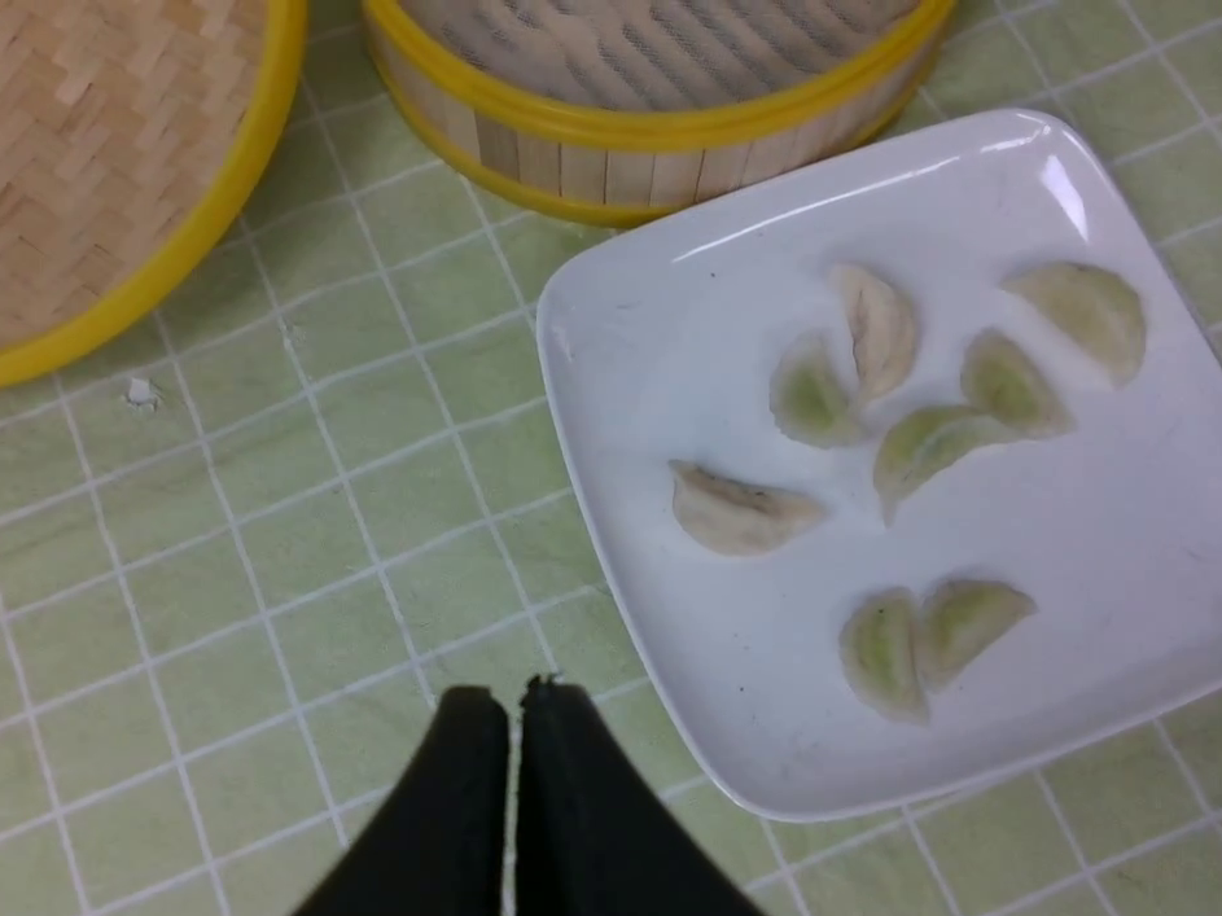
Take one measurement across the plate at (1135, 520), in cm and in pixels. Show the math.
True size ≈ 23.8 cm
Edge pixels: (611, 584), (1211, 350)
Apparent size = sqrt((1211 - 611)^2 + (584 - 350)^2) = 644 px
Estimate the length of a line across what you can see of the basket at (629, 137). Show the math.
True size ≈ 20.3 cm
Edge pixels: (401, 112), (898, 112)
Apparent size = 898 - 401 = 497 px
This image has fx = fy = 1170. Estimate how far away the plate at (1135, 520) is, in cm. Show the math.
Depth = focal length * true size / apparent size = 1170 * 23.8 / 644 = 43.2 cm
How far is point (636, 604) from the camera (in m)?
0.429
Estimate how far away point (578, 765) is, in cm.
9.6
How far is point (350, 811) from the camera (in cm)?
42.9
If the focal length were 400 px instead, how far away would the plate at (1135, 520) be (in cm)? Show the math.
Depth = focal length * true size / apparent size = 400 * 23.8 / 644 = 14.8 cm
